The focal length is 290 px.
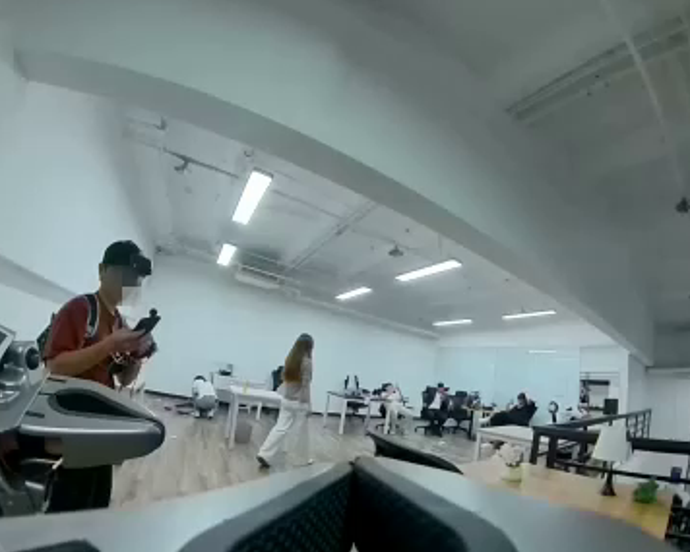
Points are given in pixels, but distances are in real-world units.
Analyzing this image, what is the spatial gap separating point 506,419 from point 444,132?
5414 mm

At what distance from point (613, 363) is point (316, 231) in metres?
6.06

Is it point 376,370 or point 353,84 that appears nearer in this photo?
point 353,84

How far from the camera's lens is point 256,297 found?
251.85 inches

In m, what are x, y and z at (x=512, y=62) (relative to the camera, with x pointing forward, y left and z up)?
(1.686, -1.162, 1.561)

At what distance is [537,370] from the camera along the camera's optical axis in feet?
15.98

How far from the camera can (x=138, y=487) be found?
175.5 centimetres

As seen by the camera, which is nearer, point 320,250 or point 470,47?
point 470,47

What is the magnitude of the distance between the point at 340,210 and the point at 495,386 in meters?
4.62

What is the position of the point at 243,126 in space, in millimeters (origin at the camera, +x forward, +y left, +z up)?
(1157, 430, 635)

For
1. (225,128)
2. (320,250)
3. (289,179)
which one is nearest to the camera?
(225,128)

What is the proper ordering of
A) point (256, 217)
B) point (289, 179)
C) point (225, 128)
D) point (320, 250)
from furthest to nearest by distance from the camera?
point (320, 250), point (256, 217), point (289, 179), point (225, 128)

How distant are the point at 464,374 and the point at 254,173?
5584 mm

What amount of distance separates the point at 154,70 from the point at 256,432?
468.8cm

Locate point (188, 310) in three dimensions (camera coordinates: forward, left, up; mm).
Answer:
(5788, 3312, -687)

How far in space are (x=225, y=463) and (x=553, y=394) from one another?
18.590ft

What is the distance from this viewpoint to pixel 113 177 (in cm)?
266.3

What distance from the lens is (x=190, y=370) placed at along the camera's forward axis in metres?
5.54

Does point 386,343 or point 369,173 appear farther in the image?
point 386,343

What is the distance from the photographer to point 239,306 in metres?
6.22

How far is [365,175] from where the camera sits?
4.479ft

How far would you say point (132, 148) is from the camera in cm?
280.1

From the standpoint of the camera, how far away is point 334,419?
236.58 inches
